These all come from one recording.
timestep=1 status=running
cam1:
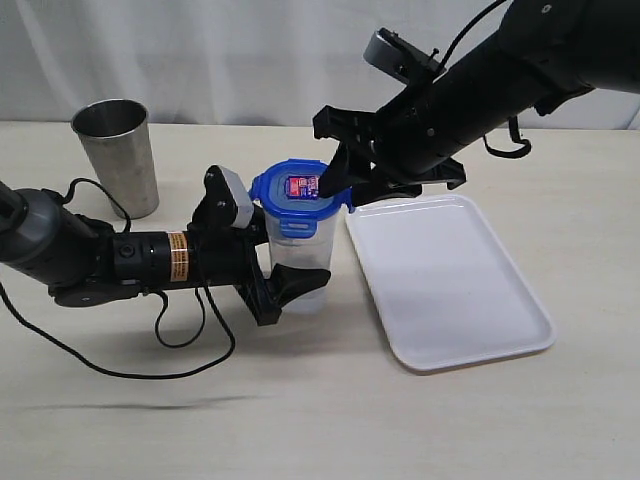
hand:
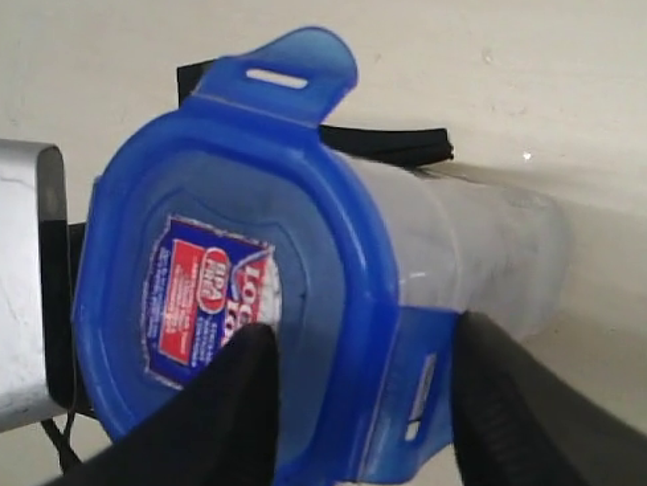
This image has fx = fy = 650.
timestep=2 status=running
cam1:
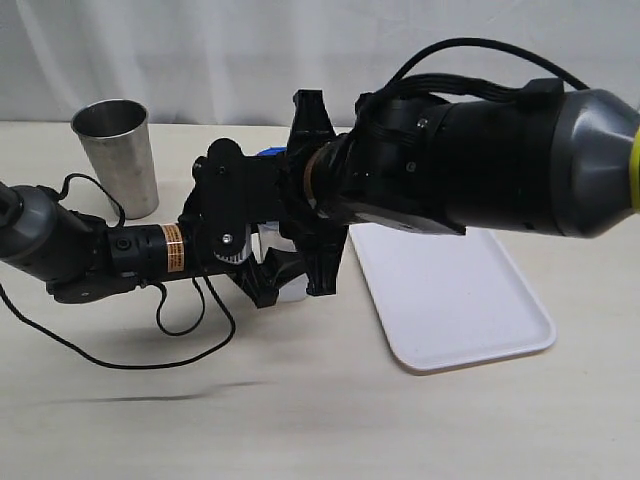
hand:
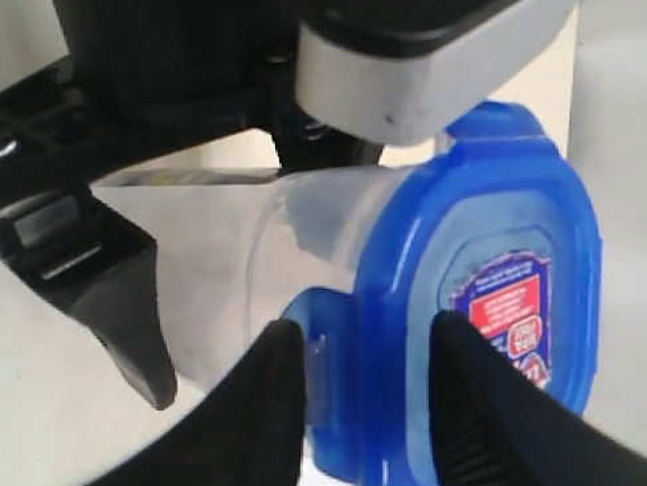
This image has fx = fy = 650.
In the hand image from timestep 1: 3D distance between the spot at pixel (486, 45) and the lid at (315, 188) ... 20.0 centimetres
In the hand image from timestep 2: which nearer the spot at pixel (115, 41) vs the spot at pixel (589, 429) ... The spot at pixel (589, 429)
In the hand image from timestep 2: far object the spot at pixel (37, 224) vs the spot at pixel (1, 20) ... The spot at pixel (1, 20)
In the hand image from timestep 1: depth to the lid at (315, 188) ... 12.3 centimetres
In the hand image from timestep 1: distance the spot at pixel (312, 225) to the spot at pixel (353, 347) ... 2.4 centimetres
